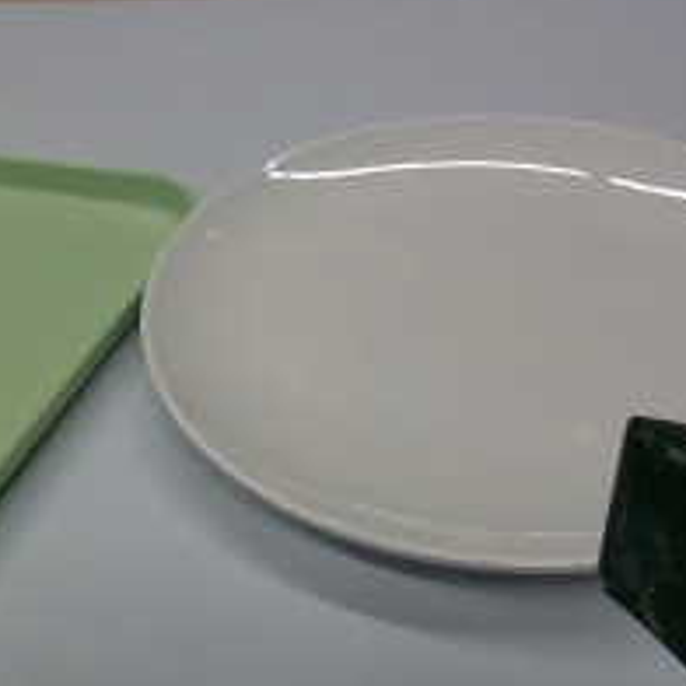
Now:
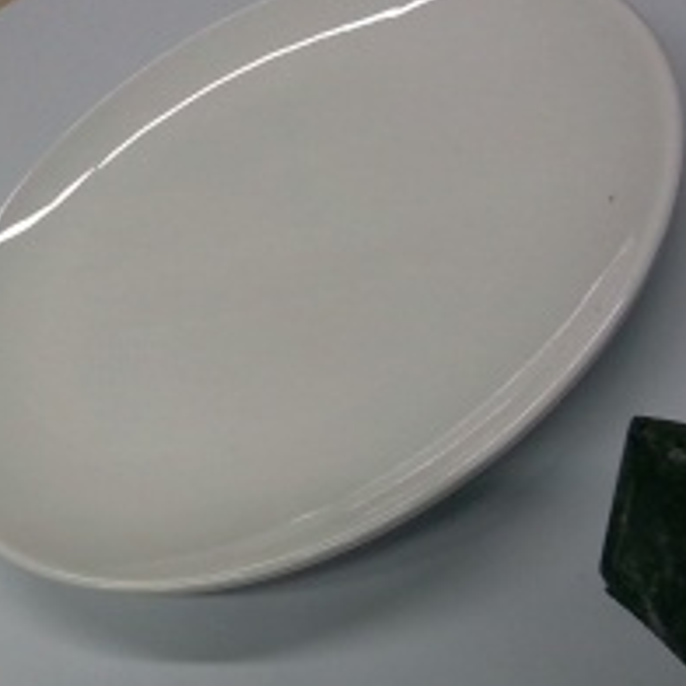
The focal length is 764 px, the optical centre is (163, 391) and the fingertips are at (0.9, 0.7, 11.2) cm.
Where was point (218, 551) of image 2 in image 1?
[384, 515]
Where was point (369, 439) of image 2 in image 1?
[546, 496]
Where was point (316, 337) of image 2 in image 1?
[516, 401]
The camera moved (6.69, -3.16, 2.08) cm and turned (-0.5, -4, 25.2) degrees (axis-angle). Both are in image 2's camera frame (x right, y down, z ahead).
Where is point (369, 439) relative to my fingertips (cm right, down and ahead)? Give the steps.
Same point in image 1: (546, 496)
Lens distortion: small
Corrected for the turn = (546, 496) rotated by (0.5, 4, -25.2) degrees = (621, 302)
Parallax in x = 621 - 369 = 252 px
Pixels from centre = 621 - 163 = 458 px
Depth = (focal length * move right - pixels from centre * move ahead) / parallax = (764 * 6.69 - 458 * 2.08) / 252 = (5111.16 - 952.64) / 252 = 4158.52 / 252 = 16.5 cm
Right of the camera = (x - centre x) * depth / focal length = (369 - 163) * 16.5 / 764 = 4.4 cm
Down from the camera = (y - centre y) * depth / focal length = (439 - 391) * 16.5 / 764 = 1.0 cm
From the fingertips = (right, down, depth) - fingertips = (4.4, 1.0, 16.5) - (0.9, 0.7, 11.2) = (3.5, 0.3, 5.3) cm
Would closing now pinch that exact spot? no
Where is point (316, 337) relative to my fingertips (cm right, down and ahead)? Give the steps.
Same point in image 1: (516, 401)
Lens distortion: small
Corrected for the turn = (516, 401) rotated by (0.5, 4, -25.2) degrees = (549, 226)
Parallax in x = 549 - 316 = 233 px
Pixels from centre = 549 - 163 = 386 px
Depth = (focal length * move right - pixels from centre * move ahead) / parallax = (764 * 6.69 - 386 * 2.08) / 233 = (5111.16 - 802.88) / 233 = 4308.28 / 233 = 18.5 cm
Right of the camera = (x - centre x) * depth / focal length = (316 - 163) * 18.5 / 764 = 3.7 cm
Down from the camera = (y - centre y) * depth / focal length = (337 - 391) * 18.5 / 764 = -1.3 cm
From the fingertips = (right, down, depth) - fingertips = (3.7, -1.3, 18.5) - (0.9, 0.7, 11.2) = (2.8, -2.0, 7.3) cm
Would closing now pinch that exact spot? no
